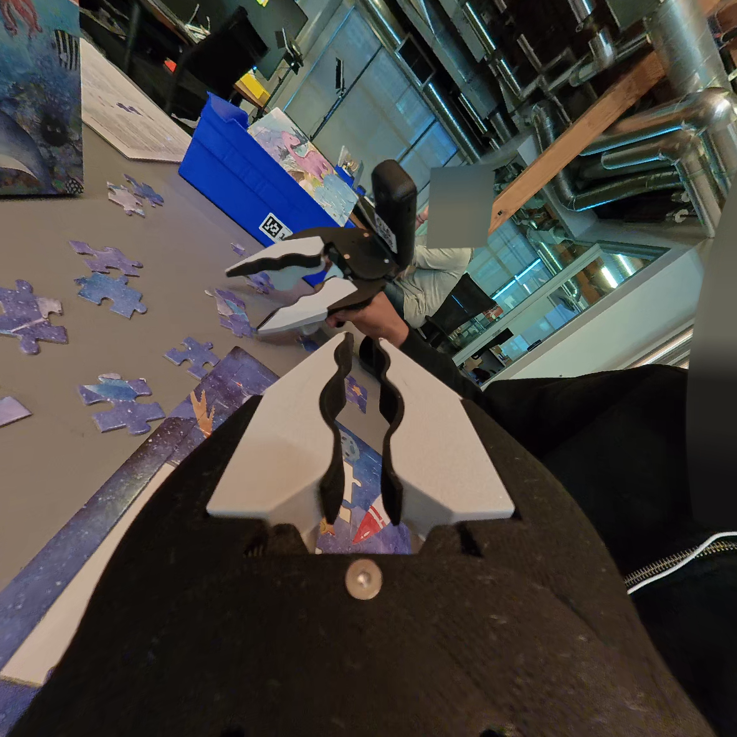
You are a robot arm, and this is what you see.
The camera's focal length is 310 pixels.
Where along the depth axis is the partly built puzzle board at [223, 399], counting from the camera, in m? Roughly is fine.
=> 0.2 meters.
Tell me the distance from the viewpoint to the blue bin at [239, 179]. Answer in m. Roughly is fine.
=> 0.4 meters.
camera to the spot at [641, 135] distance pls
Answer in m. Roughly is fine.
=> 2.1 meters.
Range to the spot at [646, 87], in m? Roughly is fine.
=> 2.1 meters.
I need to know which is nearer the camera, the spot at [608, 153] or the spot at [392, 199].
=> The spot at [392, 199].
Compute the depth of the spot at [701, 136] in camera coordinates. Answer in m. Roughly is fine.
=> 1.9 meters.
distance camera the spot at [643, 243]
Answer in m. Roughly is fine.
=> 2.8 meters.
